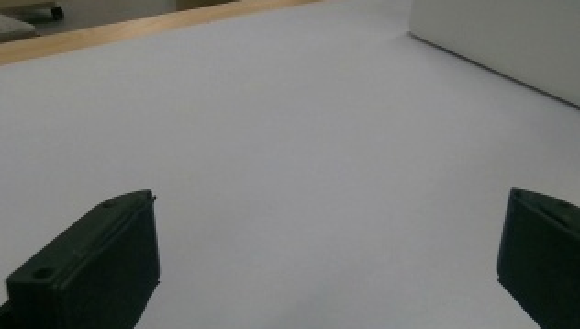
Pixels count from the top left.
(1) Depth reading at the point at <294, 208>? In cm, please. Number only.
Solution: 22.5
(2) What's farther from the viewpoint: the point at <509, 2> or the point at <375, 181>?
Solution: point at <509, 2>
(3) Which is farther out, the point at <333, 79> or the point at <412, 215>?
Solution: point at <333, 79>
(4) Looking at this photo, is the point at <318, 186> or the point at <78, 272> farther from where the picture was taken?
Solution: point at <318, 186>
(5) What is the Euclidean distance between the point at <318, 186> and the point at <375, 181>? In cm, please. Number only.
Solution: 3.7
